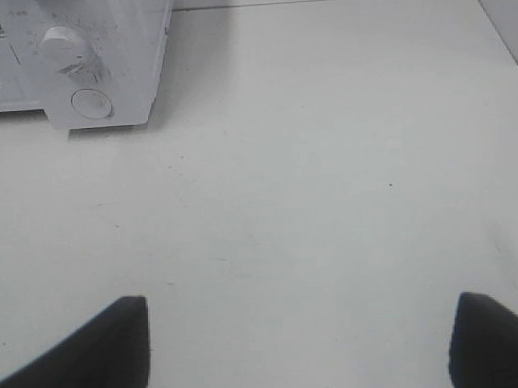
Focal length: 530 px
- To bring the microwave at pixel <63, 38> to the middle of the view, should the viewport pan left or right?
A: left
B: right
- A: left
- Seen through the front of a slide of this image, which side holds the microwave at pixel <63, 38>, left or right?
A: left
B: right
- A: left
